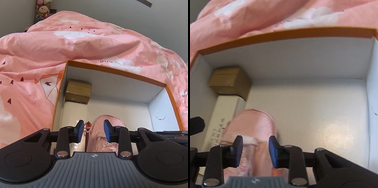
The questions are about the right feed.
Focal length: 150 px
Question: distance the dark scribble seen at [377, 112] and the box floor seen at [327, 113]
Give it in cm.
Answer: 8 cm

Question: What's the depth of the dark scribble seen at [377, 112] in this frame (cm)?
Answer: 18 cm

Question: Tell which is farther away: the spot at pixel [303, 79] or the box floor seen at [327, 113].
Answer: The spot at pixel [303, 79]

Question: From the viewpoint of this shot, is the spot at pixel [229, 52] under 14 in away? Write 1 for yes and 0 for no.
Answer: 1

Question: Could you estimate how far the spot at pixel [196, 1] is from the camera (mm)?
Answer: 1193 mm

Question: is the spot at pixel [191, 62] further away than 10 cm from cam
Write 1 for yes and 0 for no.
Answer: 1

